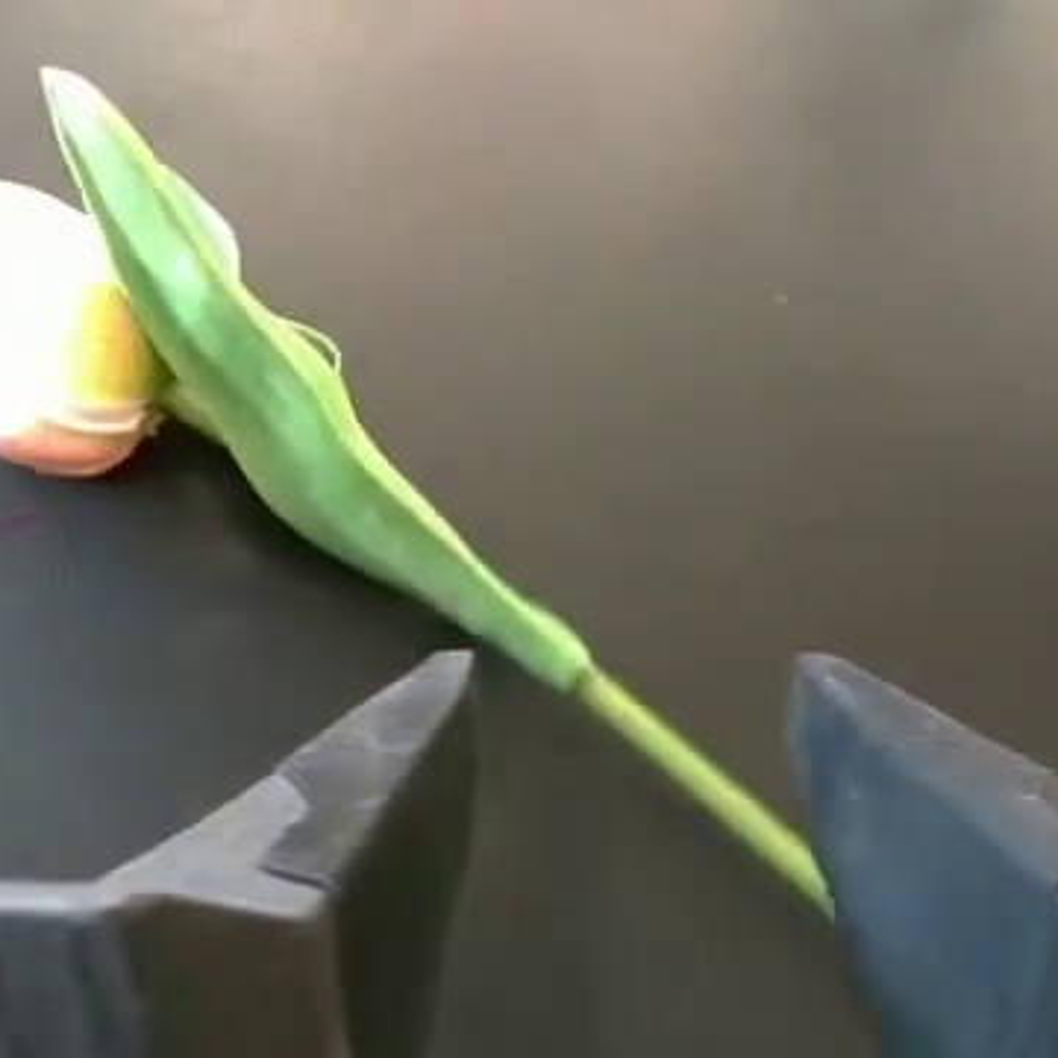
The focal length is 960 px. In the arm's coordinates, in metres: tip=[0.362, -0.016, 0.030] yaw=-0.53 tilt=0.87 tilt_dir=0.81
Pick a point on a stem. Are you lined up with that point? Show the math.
Stem: pixel (606, 700)
Spot straight below the gripper: (555, 787)
Offset right in the picture: about 0.006 m
Offset up in the picture: about 0.012 m
Picture right, in the arm's axes = (cos(yaw), sin(yaw)) = (cos(-0.53), sin(-0.53)) = (0.863, -0.506)
Picture up, in the arm's axes = (-sin(yaw), cos(yaw)) = (0.506, 0.863)
Move = offset right * picture right + offset up * picture up = 0.006 * (0.863, -0.506) + 0.012 * (0.506, 0.863) = (0.011, 0.007) m
New position = tip + move = (0.362, -0.016) + (0.011, 0.007) = (0.373, -0.009) m
Length of the move = sqrt(0.011^2 + 0.007^2) = 0.013 m
Lined up (within 0.02 m)? 0.013 < 0.02, so yes
